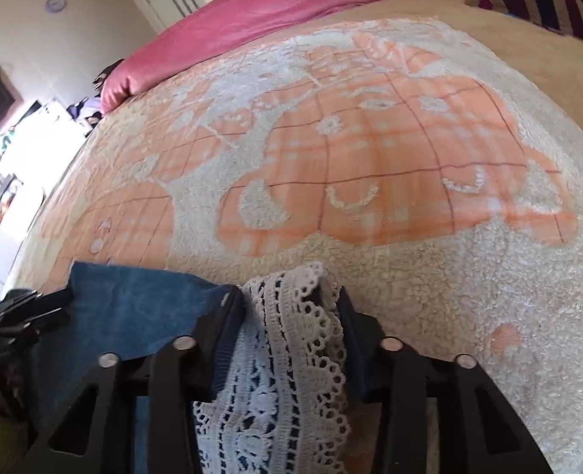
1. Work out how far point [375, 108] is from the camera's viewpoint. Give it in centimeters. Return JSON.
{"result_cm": 18.9}
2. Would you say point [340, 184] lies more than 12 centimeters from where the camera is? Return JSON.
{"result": true}
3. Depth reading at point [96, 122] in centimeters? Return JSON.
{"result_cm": 129.9}
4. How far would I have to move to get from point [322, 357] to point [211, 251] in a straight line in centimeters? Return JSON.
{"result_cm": 11.4}
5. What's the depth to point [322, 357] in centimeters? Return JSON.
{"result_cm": 8.5}
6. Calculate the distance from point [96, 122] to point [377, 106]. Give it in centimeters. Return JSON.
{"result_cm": 194.0}
